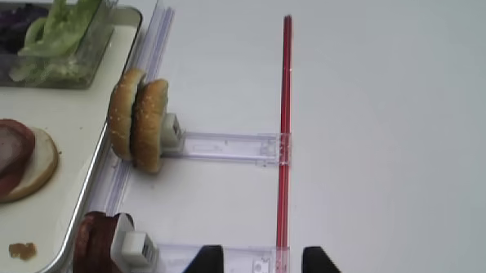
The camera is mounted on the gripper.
<question>Distance from the jaw tips to the tray at (42, 219) along the approach axis?</question>
<answer>22.9 cm</answer>
<question>Quick one: is the tray at (42, 219) leftward of the tool tip? Answer yes or no.</question>
<answer>Yes</answer>
